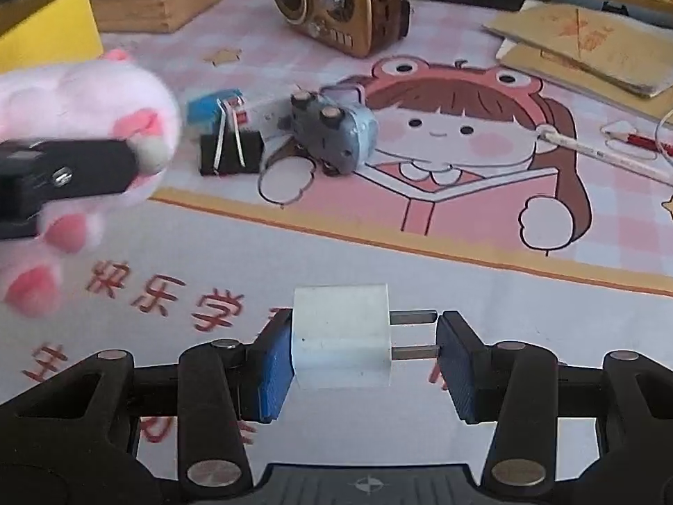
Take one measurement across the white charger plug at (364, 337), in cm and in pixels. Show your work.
Physical size ≈ 2.7 cm
Endpoints: (362, 286), (366, 387)
Size in the image = √((366 − 362)² + (387 − 286)²) = 101 px
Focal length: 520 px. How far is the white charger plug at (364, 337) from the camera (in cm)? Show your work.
Distance = focal length × physical size ÷ size in the image = 520 × 2.7 ÷ 101 = 13.9 cm
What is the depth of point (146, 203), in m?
0.32
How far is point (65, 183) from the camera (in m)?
0.12
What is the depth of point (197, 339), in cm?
23.9
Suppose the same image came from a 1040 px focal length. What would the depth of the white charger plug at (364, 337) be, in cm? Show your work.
Distance = focal length × physical size ÷ size in the image = 1040 × 2.7 ÷ 101 = 27.8 cm
